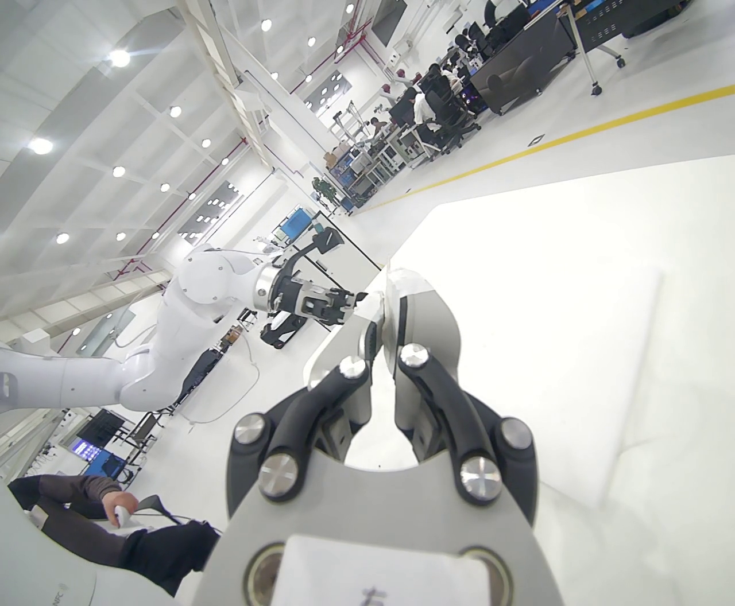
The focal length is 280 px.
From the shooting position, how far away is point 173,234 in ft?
18.475

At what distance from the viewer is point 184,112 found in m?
3.961

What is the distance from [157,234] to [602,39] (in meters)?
7.319

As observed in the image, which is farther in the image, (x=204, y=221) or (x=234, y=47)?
(x=204, y=221)

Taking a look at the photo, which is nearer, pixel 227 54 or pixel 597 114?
pixel 597 114

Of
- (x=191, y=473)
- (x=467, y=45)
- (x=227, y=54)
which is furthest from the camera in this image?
(x=467, y=45)

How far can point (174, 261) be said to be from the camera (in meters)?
5.715

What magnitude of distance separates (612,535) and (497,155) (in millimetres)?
3442

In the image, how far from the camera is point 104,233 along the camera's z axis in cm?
431.6

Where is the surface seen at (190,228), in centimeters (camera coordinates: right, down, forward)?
(-400.0, -132.8, 573.0)

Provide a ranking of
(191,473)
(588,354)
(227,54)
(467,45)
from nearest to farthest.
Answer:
1. (588,354)
2. (191,473)
3. (227,54)
4. (467,45)

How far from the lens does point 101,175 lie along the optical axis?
135.03 inches

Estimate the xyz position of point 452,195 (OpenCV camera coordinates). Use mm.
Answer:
(896, -1082, 3156)

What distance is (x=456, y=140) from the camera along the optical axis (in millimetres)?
4773

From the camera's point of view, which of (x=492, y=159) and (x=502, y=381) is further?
(x=492, y=159)

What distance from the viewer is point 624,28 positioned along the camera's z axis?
1.705 metres

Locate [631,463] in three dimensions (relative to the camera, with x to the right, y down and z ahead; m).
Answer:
(0.164, 0.112, 0.164)

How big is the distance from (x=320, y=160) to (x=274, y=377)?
13.205 ft

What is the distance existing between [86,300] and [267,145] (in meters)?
4.675

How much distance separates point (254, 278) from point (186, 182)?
659.6 centimetres

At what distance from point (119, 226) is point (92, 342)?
7.653 feet

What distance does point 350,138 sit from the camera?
19.038ft

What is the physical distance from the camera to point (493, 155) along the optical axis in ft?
10.036
